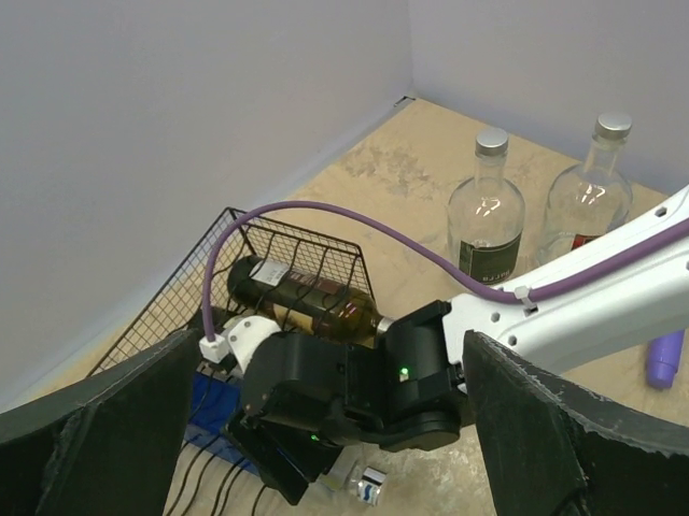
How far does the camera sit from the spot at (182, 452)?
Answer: 57.0 cm
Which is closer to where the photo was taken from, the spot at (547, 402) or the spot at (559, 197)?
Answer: the spot at (547, 402)
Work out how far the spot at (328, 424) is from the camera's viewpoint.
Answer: 32.2 cm
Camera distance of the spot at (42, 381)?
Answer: 67.6 cm
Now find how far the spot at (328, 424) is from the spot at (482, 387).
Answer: 21.9 cm
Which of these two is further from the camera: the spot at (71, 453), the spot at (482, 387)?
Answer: the spot at (482, 387)
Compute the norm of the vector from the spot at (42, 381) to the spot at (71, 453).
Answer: 72.8 cm
